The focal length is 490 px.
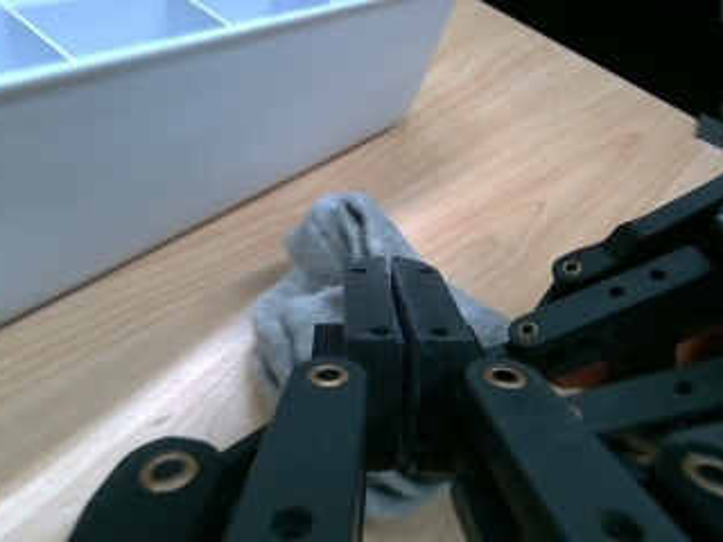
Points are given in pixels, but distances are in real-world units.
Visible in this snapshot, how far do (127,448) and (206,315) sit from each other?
4.9 cm

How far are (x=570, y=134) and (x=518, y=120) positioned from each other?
3.7 cm

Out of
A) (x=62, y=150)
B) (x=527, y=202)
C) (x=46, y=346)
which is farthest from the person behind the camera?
(x=527, y=202)

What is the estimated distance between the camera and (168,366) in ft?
0.485

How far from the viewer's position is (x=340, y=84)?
196 millimetres

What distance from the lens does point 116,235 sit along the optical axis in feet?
0.500

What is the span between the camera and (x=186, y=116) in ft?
0.465

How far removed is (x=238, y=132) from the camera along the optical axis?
166mm

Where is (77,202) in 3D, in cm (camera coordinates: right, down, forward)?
(-7.9, -1.9, 13.2)

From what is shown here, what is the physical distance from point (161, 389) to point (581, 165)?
10.43 inches

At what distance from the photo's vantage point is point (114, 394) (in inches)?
5.43

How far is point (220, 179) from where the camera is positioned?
0.577ft

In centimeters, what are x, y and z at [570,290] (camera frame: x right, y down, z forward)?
(5.6, 0.5, 13.4)

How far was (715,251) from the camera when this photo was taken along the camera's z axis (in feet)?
0.401

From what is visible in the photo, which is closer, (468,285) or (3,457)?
(3,457)

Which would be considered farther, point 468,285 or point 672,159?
point 672,159

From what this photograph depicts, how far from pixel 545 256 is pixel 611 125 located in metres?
0.174

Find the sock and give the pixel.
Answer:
(335,240)
